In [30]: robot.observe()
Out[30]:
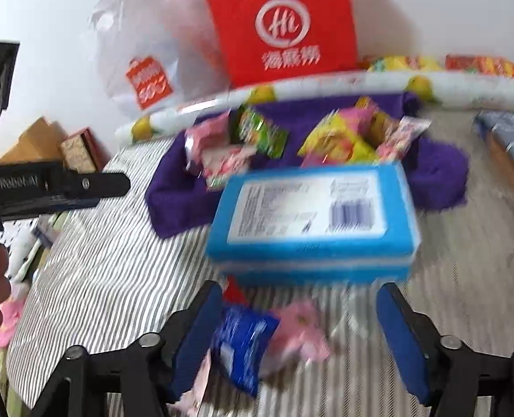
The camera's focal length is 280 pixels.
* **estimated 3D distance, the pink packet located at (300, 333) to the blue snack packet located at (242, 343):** 4.1 centimetres
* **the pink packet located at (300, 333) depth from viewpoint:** 17.5 centimetres
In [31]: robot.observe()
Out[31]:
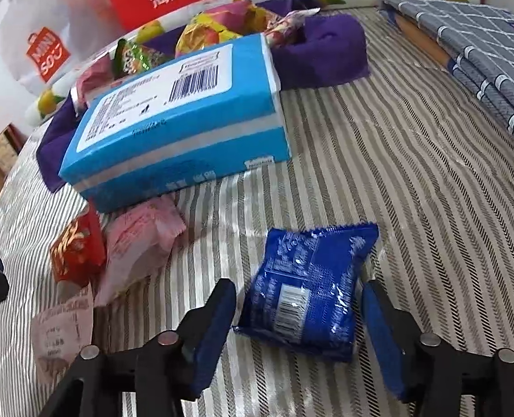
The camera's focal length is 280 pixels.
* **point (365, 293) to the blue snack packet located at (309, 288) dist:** 2.3 centimetres
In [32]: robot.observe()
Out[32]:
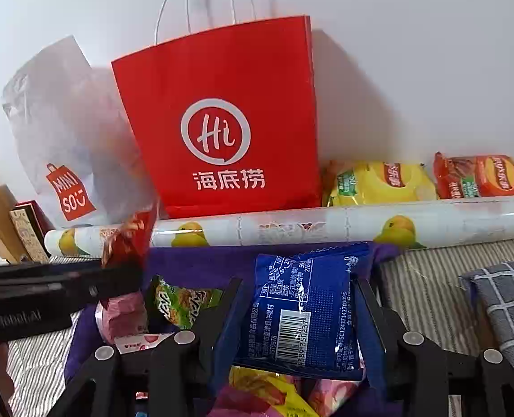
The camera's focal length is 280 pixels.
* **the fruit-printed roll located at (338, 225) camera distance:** 29.9 centimetres
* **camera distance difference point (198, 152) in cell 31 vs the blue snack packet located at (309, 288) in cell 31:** 5.2 centimetres
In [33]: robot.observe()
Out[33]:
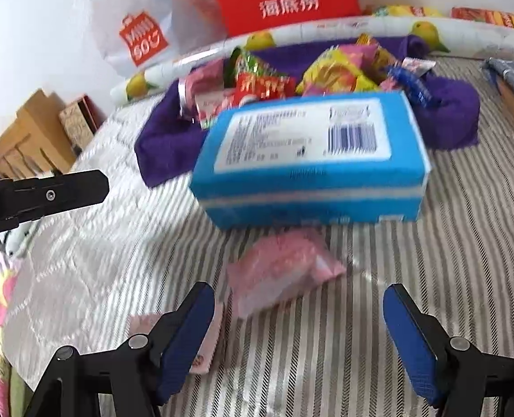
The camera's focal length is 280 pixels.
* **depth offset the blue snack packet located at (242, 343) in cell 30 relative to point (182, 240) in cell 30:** -14.4 centimetres
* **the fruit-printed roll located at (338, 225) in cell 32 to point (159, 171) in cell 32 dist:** 24.3 centimetres
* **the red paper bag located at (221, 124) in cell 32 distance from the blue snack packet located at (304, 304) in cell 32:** 24.2 centimetres
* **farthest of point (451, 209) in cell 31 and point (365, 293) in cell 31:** point (451, 209) in cell 31
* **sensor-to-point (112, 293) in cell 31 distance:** 14.4 centimetres
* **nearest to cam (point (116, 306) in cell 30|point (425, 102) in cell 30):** point (116, 306) in cell 30
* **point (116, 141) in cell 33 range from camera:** 42.4 centimetres
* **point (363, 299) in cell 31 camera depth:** 10.6 centimetres
